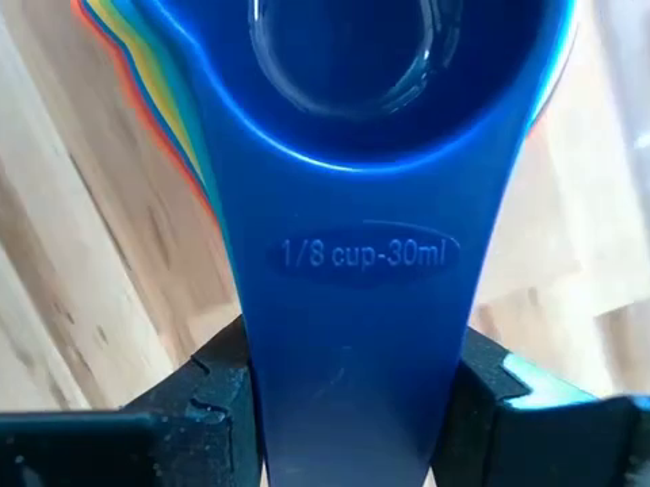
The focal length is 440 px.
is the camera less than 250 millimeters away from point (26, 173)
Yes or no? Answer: Yes
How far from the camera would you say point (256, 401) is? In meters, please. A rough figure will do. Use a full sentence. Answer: The camera is separated from point (256, 401) by 0.07 meters.
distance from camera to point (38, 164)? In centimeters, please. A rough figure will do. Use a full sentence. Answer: Relative to the camera, point (38, 164) sits at a depth of 17 centimeters.
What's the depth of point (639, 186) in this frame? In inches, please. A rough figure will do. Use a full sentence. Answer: The range from the camera to point (639, 186) is 7 inches.
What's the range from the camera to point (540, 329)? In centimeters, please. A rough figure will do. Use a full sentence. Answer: The estimated depth of point (540, 329) from the camera is 20 centimeters.
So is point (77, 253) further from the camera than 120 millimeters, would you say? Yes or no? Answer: Yes
